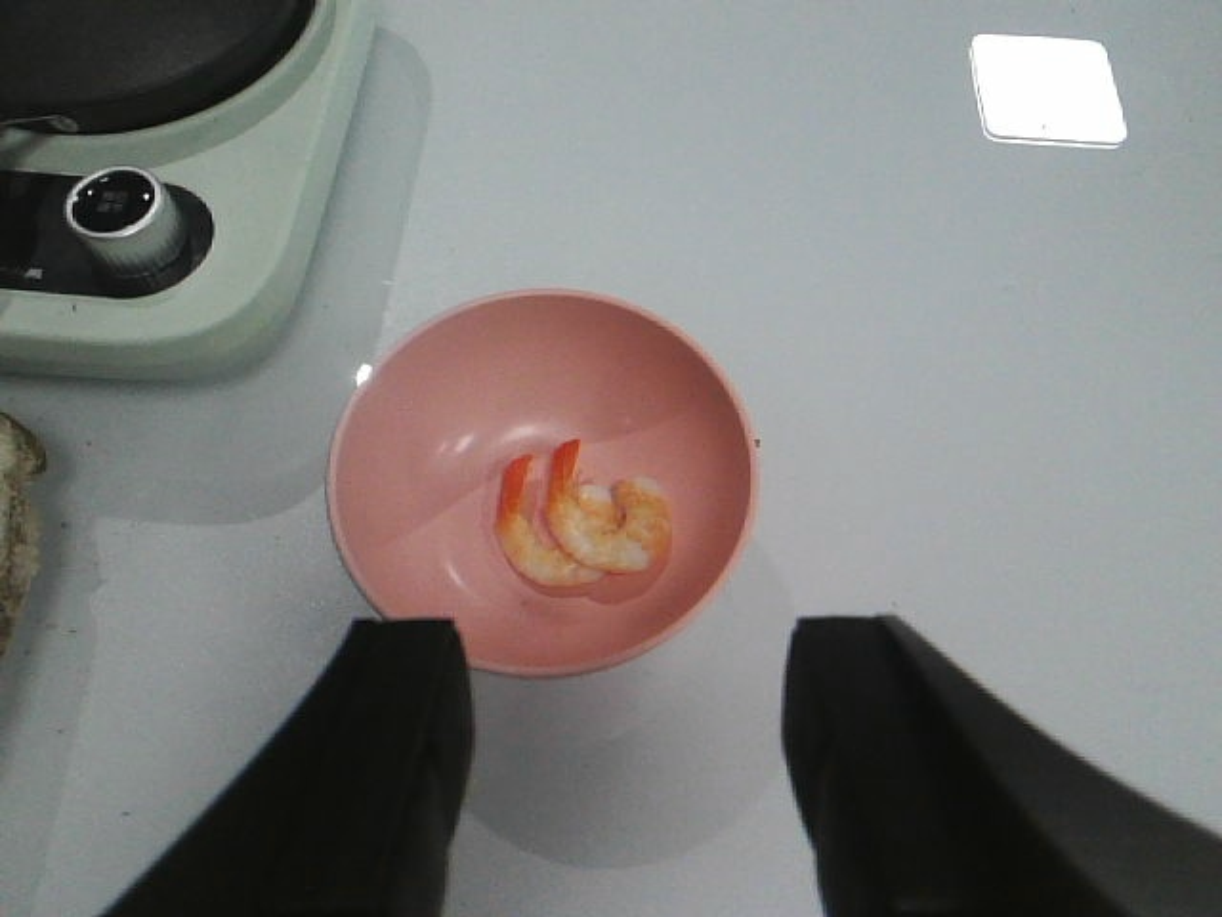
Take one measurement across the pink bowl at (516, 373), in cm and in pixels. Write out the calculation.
Physical size ≈ 13.3 cm
Opposite edges: (365, 382), (722, 576)
Apparent size = √((722 - 365)² + (576 - 382)²) = 406 px
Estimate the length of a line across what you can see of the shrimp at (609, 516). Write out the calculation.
Physical size ≈ 4.9 cm
Opposite edges: (548, 484), (667, 548)
Apparent size = √((667 - 548)² + (548 - 484)²) = 135 px
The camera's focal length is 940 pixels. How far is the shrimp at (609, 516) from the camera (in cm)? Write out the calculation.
Depth = focal length × physical size / apparent size = 940 × 4.9 / 135 = 34.1 cm
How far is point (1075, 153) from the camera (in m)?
0.443
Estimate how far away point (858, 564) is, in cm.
34.7
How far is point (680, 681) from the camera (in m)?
0.326
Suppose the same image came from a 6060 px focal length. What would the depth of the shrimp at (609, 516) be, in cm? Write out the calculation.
Depth = focal length × physical size / apparent size = 6060 × 4.9 / 135 = 220.0 cm
